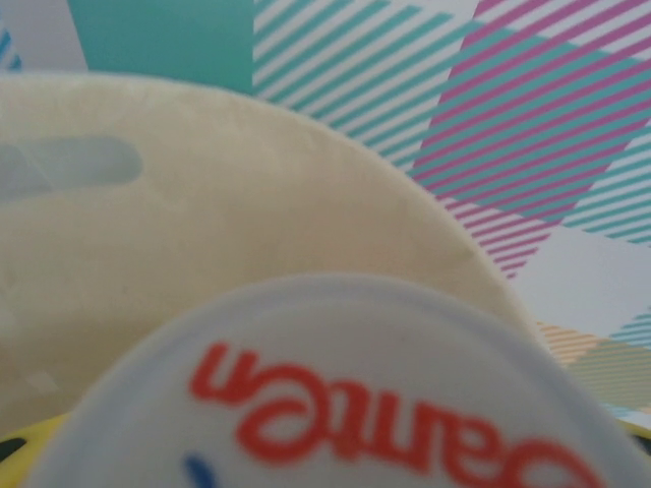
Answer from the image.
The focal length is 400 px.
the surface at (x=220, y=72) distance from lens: 191 millimetres
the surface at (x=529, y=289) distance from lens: 260 millimetres
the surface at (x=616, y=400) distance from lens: 337 millimetres
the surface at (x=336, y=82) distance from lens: 184 millimetres
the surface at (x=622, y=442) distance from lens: 61 millimetres
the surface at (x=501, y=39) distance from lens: 157 millimetres
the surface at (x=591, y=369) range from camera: 313 millimetres
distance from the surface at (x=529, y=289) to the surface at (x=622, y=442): 219 millimetres
